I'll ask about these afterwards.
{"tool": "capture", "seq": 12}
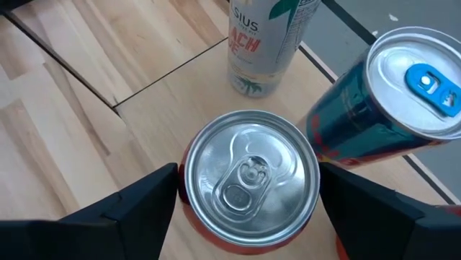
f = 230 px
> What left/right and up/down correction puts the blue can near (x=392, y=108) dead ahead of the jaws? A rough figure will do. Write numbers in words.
right by six centimetres and up by three centimetres
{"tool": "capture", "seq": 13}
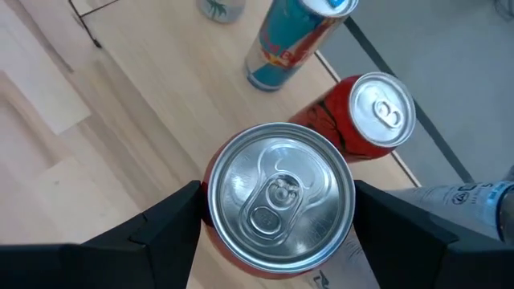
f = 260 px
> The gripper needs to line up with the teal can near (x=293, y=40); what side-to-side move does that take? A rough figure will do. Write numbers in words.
right by two centimetres
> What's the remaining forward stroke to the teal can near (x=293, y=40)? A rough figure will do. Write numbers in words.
twelve centimetres
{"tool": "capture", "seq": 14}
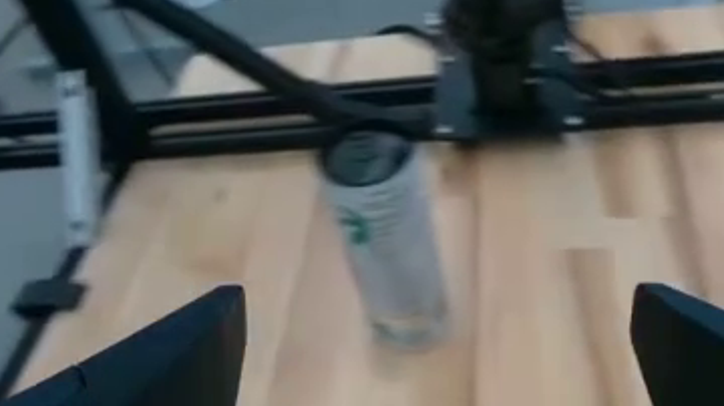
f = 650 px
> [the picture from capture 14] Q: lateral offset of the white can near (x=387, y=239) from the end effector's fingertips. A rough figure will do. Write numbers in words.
left by one centimetre
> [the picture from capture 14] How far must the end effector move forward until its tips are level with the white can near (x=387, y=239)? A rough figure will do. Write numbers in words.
twenty-three centimetres
